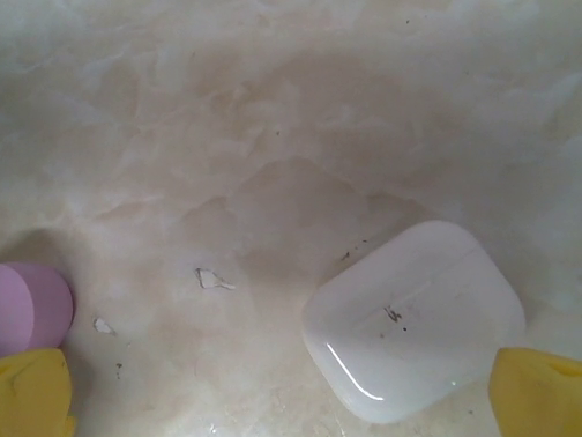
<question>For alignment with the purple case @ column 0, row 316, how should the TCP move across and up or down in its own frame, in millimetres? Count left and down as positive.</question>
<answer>[104, 40]</answer>
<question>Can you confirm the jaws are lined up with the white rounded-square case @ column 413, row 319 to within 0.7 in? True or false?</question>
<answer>False</answer>
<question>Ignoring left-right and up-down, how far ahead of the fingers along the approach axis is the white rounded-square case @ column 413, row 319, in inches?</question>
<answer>1.1</answer>
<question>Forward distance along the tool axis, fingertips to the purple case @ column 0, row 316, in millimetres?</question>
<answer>64</answer>
